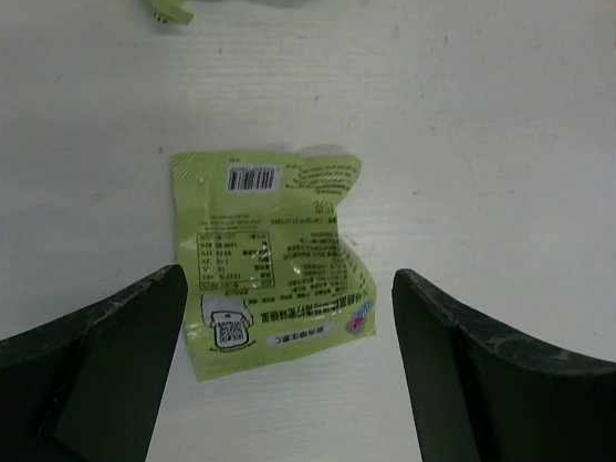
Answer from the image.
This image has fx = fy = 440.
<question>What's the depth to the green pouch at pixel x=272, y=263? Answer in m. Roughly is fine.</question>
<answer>Around 0.18m</answer>
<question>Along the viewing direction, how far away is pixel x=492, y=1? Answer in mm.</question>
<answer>Around 193mm</answer>
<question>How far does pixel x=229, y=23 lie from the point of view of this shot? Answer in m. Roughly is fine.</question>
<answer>Around 0.17m</answer>
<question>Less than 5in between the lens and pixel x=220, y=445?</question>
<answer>No</answer>
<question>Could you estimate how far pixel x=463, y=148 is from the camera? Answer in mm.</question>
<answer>Around 208mm</answer>
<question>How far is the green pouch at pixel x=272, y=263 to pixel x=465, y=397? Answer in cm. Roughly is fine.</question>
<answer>Around 11cm</answer>
